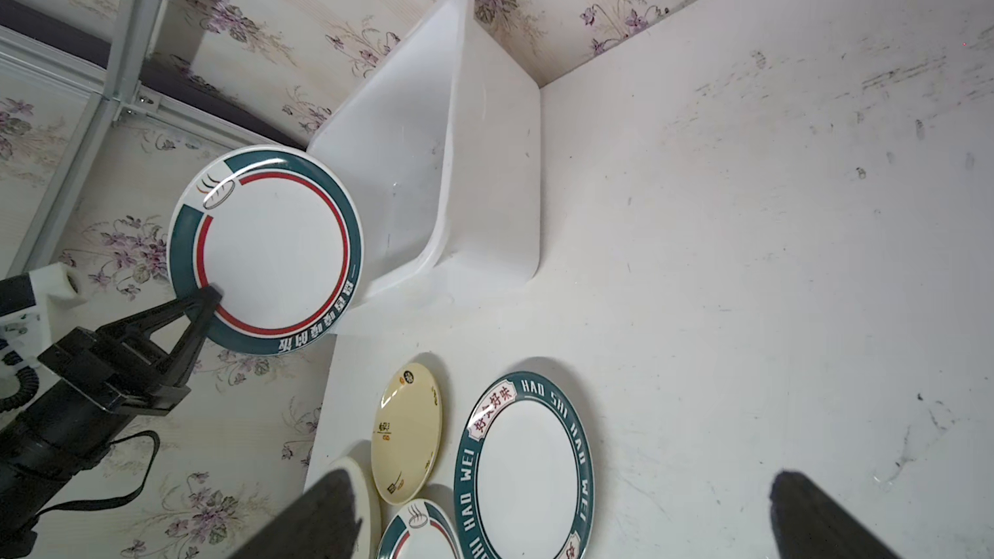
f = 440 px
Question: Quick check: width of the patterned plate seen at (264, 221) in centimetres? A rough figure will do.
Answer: 15 centimetres

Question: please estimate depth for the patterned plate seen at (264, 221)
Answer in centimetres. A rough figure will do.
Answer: 41 centimetres

